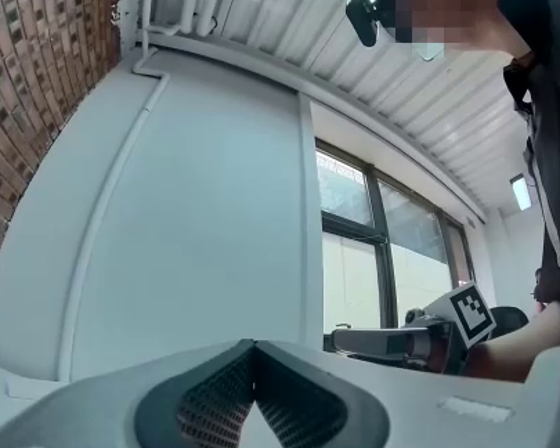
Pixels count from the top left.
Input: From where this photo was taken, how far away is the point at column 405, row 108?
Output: about 181 cm
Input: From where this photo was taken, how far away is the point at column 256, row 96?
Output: about 132 cm
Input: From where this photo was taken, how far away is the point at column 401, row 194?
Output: about 242 cm
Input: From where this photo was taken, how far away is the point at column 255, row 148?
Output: about 110 cm
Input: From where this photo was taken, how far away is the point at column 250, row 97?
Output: about 129 cm
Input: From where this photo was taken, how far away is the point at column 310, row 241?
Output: about 100 cm
